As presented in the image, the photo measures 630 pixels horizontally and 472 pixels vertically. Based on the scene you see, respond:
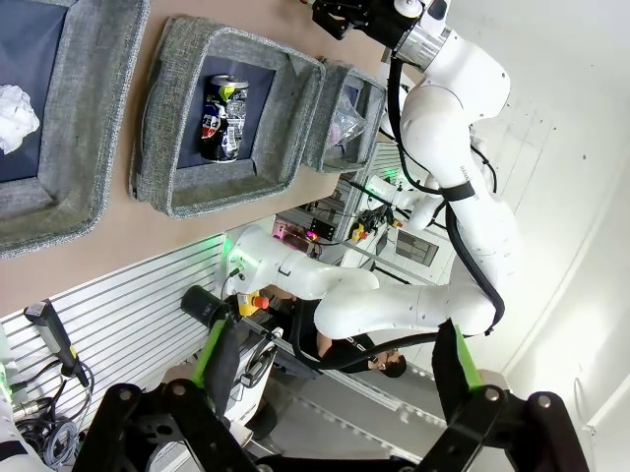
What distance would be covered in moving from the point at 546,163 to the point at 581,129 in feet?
1.617

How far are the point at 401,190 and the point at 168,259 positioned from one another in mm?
1489

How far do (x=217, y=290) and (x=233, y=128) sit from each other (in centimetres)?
61.3

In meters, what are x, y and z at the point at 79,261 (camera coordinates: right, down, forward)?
(-0.287, 0.024, 0.358)

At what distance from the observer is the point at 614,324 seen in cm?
185.5

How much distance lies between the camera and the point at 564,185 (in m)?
2.695

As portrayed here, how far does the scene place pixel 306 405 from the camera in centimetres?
299.3

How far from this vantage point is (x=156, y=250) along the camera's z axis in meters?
0.483

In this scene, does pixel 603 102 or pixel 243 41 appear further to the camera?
pixel 603 102

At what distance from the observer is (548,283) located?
9.540 feet

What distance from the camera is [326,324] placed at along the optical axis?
0.828 m

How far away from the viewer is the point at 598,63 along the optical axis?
222.7 centimetres

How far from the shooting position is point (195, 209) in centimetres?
42.0

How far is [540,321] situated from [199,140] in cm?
346.4

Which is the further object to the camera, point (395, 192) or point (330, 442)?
point (330, 442)

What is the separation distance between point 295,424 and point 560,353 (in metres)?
2.329

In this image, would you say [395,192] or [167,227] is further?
[395,192]

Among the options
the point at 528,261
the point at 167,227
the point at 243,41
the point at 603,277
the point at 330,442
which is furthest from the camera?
the point at 528,261

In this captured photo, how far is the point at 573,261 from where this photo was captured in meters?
2.764

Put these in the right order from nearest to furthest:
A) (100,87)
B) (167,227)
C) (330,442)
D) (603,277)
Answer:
(100,87)
(167,227)
(603,277)
(330,442)

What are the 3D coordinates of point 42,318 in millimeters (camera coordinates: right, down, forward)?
(-434, 121, 430)

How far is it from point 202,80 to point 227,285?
67.7cm

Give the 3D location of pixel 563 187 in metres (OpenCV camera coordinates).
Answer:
(2.209, -0.488, 2.702)
